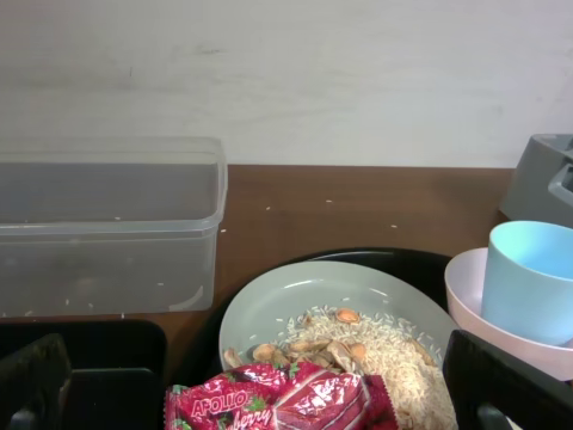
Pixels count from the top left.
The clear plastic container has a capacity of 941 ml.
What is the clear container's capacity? The clear container's capacity is 941 ml.
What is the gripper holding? The gripper appears open and isn't holding anything.
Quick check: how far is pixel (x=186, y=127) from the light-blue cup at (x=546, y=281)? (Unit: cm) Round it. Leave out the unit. 49
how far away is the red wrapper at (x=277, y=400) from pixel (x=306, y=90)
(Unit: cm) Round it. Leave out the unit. 46
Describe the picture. A tabletop with a plate of rice and nuts, a shiny packet, a clear plastic container and some pastel tableware is seen between open gripper fingers.
